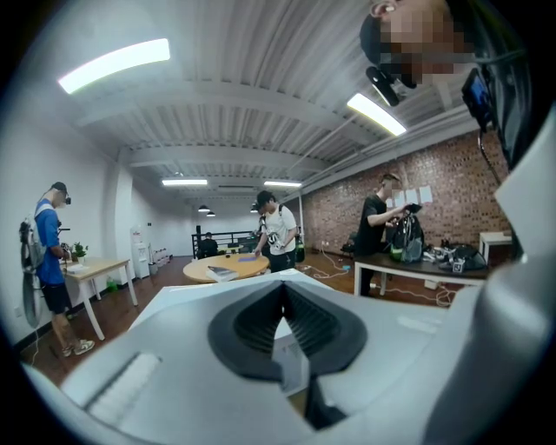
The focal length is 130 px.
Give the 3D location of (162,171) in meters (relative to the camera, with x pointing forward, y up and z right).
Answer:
(2.923, 1.309, -3.287)

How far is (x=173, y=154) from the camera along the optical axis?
81.96 inches

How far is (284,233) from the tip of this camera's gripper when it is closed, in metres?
1.42

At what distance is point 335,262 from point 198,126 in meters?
4.14

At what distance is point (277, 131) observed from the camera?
7.258 feet

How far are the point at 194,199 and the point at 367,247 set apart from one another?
5.52 metres

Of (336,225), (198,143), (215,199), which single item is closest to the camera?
(198,143)

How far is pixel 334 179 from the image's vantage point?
3657mm

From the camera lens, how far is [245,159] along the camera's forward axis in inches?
103.68

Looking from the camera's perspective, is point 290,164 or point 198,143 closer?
point 198,143

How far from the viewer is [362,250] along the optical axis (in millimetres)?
1261

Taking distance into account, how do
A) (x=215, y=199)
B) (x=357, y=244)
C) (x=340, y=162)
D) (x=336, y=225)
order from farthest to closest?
(x=215, y=199) > (x=336, y=225) > (x=340, y=162) > (x=357, y=244)

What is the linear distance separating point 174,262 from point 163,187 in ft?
8.45

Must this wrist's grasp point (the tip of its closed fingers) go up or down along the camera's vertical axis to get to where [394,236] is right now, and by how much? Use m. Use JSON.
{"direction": "down", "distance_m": 0.118}

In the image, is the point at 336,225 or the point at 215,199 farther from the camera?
the point at 215,199

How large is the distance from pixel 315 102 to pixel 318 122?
0.32 metres

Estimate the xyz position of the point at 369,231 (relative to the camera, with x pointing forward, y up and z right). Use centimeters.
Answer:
(120.5, -15.2, 97.0)

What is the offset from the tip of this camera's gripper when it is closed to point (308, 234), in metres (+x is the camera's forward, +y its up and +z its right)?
(4.751, -0.595, 1.185)

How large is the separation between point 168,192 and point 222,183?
85.36 inches

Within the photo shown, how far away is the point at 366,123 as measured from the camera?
1.86 meters

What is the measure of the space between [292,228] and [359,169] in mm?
2670

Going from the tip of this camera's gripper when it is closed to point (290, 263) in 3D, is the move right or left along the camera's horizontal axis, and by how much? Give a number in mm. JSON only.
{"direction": "right", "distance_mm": 153}

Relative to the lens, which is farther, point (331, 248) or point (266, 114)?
point (331, 248)

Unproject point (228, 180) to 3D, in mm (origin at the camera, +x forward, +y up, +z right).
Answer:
(4127, 1234, -1621)

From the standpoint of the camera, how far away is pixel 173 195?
161.22 inches

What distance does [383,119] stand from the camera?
3.512 ft

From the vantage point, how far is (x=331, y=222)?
3.84m
